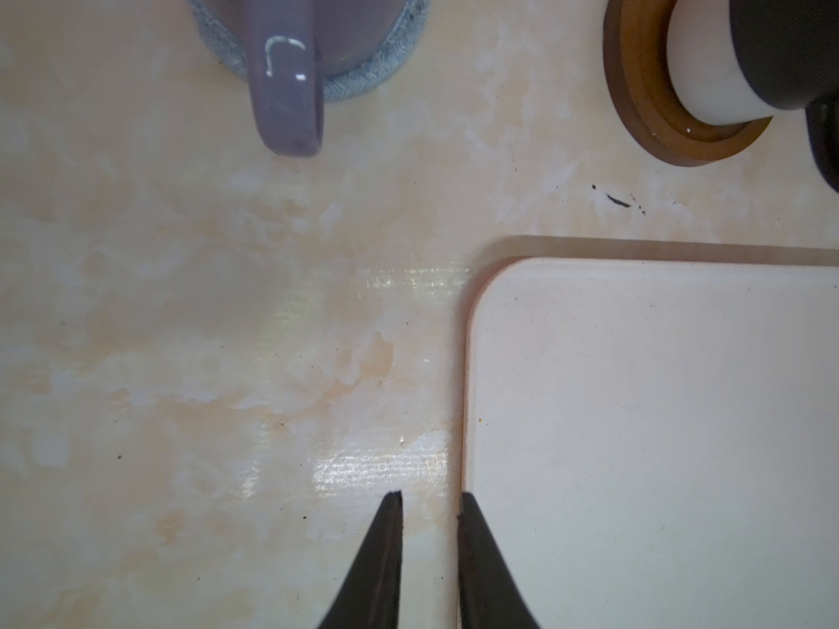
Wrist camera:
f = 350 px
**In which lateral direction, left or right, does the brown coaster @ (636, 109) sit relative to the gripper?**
The brown coaster @ (636, 109)? right.

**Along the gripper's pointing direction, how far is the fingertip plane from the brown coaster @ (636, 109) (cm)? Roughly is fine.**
About 13 centimeters, forward only.

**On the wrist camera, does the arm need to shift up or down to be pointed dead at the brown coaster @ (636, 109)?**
Up in the wrist-cam view.

